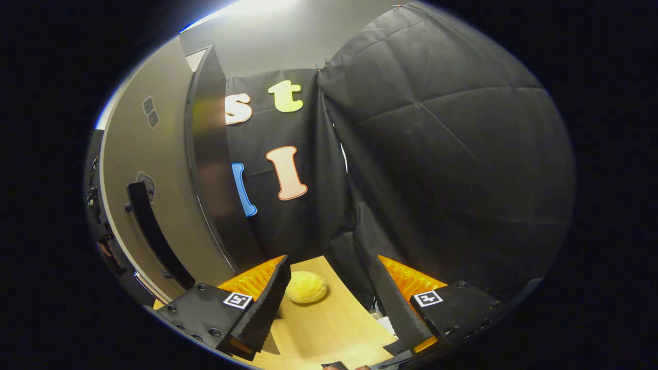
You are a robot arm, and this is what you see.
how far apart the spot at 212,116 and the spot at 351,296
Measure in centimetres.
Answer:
About 85 cm, straight-line.
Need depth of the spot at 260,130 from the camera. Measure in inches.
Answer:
31 in, roughly.
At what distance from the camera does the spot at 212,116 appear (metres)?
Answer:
Roughly 0.36 m from the viewpoint.
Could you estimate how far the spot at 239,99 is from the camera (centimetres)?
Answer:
Close to 71 cm.
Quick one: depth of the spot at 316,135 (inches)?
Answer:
36 in, roughly.
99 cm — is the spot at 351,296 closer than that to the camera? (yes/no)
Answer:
yes
